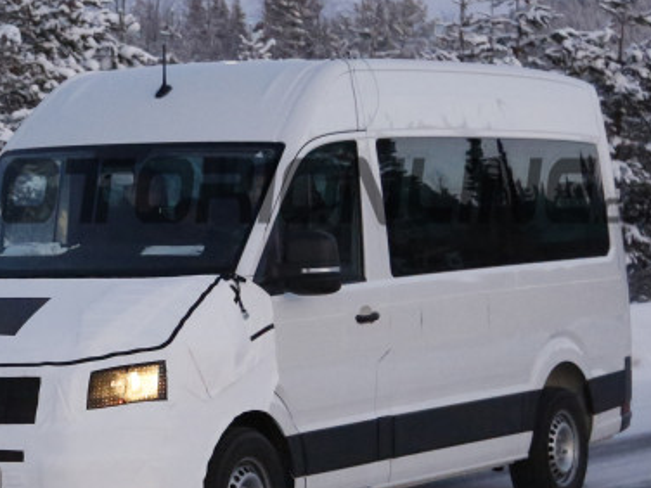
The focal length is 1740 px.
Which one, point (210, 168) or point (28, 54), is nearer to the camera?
point (210, 168)

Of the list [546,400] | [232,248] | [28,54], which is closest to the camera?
[232,248]

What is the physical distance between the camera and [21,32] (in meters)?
34.4

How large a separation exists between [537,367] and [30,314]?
13.1 ft

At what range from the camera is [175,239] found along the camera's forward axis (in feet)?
29.6

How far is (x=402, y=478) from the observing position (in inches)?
392

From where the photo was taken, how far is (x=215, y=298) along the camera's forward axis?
854 centimetres

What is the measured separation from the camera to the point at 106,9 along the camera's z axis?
40.1 meters

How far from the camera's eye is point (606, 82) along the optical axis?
47.6 m

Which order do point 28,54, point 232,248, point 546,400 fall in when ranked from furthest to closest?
point 28,54 > point 546,400 > point 232,248

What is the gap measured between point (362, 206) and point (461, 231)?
1.03 meters

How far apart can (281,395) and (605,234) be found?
4132mm

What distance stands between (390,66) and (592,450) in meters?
5.16

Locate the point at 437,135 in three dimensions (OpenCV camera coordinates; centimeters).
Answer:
(67, -65, 1052)

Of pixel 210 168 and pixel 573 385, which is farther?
pixel 573 385

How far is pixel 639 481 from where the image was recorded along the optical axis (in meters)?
12.5

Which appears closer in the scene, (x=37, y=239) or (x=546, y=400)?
(x=37, y=239)

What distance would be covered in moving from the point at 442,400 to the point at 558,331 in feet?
5.02

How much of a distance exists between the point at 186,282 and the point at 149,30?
6070cm

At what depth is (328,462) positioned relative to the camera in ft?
30.5

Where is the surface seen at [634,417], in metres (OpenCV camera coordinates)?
(2.98, 1.69, 17.07)

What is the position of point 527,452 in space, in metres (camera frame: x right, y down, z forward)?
(1.27, 1.32, 11.10)

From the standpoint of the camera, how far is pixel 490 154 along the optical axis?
11.0m
